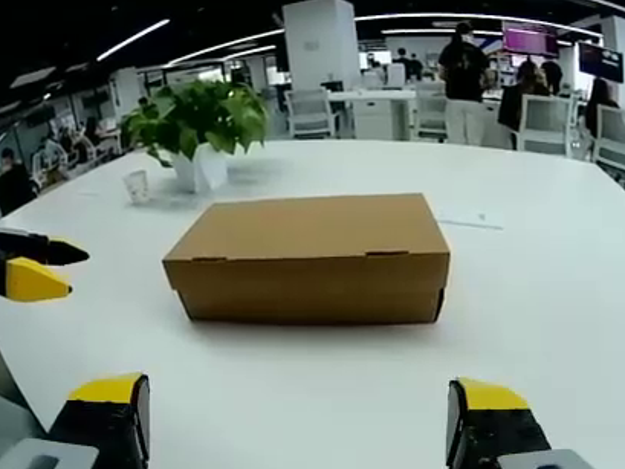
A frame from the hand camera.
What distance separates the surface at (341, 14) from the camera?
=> 478.4 centimeters
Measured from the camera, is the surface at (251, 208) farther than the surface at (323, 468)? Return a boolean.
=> true
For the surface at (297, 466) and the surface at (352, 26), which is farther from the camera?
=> the surface at (352, 26)
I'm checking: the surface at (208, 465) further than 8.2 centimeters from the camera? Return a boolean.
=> true
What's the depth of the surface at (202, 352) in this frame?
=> 31.7 centimeters
